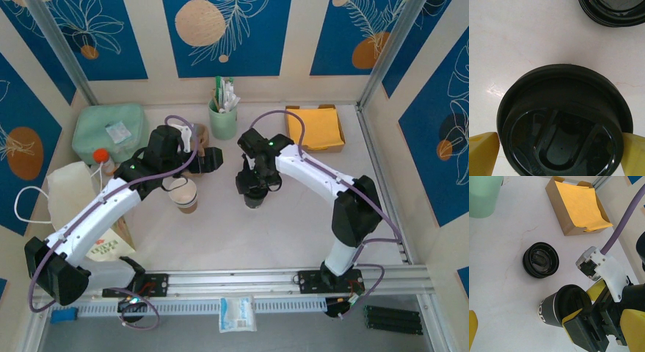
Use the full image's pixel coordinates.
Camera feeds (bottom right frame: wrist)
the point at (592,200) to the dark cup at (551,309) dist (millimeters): 496
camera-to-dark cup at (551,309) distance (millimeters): 276
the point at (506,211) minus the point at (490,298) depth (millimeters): 101
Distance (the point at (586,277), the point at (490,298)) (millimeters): 307
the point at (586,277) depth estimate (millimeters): 490
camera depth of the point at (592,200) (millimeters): 596
